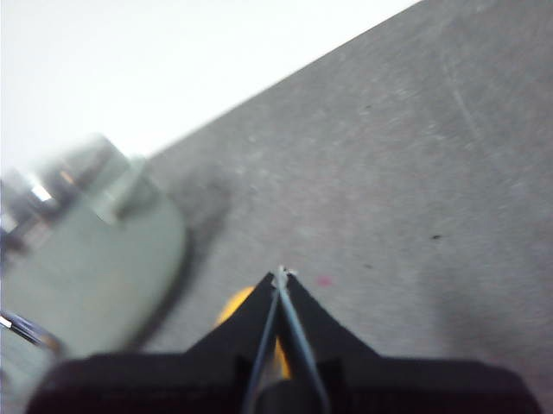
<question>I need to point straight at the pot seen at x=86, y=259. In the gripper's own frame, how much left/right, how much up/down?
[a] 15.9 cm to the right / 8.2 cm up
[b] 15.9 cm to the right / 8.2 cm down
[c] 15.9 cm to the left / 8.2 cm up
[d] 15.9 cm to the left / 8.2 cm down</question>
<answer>[d]</answer>
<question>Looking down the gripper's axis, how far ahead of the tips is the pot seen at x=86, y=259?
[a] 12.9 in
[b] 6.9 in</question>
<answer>[b]</answer>
